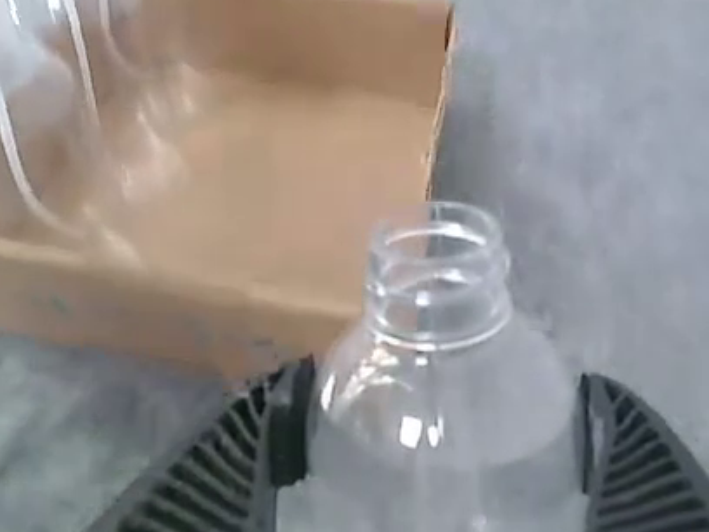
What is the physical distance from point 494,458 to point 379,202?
0.248 m

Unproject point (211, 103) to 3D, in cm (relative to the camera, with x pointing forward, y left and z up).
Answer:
(39.0, 7.0, 7.9)

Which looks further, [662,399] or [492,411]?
[662,399]

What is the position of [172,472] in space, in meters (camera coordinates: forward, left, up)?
(0.105, 0.023, -0.026)

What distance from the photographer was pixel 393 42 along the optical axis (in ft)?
1.161

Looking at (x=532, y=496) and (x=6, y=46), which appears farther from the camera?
(x=6, y=46)

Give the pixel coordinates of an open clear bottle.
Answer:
(443,353)

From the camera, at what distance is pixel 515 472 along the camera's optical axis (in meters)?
0.119

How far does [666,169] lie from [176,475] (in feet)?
1.079

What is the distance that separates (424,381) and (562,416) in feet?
0.075

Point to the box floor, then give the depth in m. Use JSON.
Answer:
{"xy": [298, 178], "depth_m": 0.370}

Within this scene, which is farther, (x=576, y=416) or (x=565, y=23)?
(x=565, y=23)

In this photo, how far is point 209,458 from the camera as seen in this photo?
108 mm

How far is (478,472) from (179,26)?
308 mm

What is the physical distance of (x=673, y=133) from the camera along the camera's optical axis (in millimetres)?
389

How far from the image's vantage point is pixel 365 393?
124mm

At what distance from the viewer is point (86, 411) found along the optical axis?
0.294 metres

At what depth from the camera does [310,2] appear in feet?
1.143

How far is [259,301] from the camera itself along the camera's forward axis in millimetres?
250
